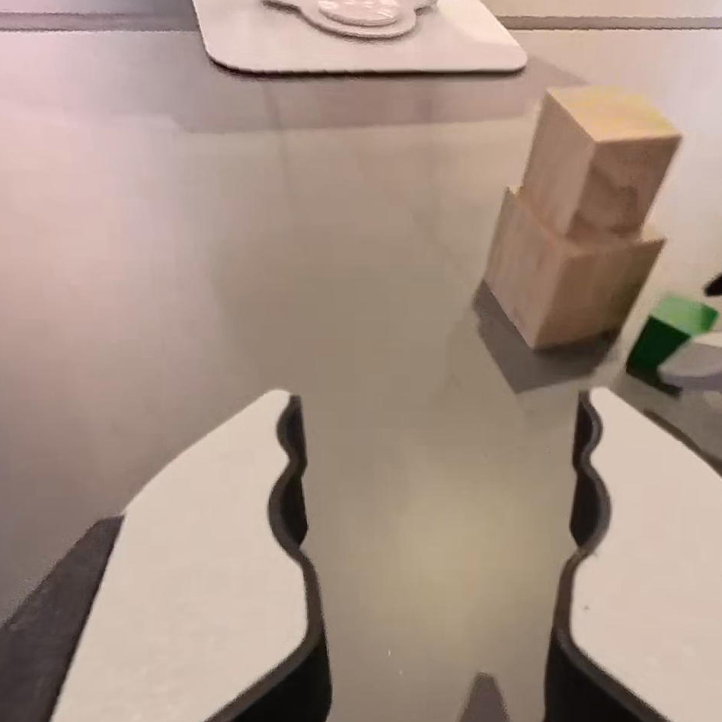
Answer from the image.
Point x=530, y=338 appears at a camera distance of 26 centimetres.
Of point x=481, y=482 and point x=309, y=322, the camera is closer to point x=481, y=482.
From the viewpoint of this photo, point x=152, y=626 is 7 centimetres away.
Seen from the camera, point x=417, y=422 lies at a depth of 24 centimetres.
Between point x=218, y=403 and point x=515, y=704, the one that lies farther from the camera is point x=218, y=403.
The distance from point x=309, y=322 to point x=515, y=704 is 17 centimetres.
